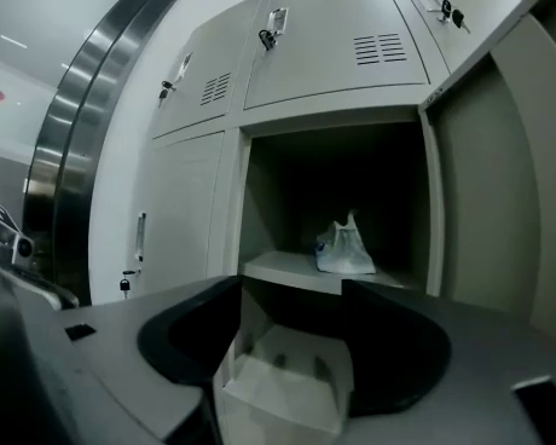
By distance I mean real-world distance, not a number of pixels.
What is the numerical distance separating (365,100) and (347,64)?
0.068 m

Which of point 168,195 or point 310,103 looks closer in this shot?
point 310,103

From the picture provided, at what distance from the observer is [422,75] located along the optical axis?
0.433 ft

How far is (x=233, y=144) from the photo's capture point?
0.828 feet

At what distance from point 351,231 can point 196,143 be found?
0.991 ft

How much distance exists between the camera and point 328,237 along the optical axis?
1.174 feet

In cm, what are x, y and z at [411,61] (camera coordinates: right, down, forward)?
(16.4, -19.5, 13.5)

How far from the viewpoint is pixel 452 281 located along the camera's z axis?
12.5 centimetres

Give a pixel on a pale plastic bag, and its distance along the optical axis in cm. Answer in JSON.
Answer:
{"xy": [343, 246], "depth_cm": 27.4}

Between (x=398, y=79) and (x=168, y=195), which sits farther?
(x=168, y=195)

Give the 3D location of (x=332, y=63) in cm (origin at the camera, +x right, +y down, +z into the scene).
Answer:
(7.2, -21.4, 18.3)

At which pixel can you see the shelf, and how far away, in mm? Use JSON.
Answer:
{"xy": [274, 270], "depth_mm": 276}

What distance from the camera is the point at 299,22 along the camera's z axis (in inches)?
8.18

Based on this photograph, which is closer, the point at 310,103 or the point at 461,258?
the point at 461,258

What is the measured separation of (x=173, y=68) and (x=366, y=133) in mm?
582

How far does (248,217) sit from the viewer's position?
338 mm

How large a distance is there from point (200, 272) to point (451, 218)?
32.3 centimetres

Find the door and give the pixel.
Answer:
(515, 186)

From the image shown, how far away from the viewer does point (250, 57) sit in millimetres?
251

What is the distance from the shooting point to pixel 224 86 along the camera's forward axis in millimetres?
274

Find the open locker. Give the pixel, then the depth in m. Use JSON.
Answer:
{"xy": [334, 115], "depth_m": 0.191}
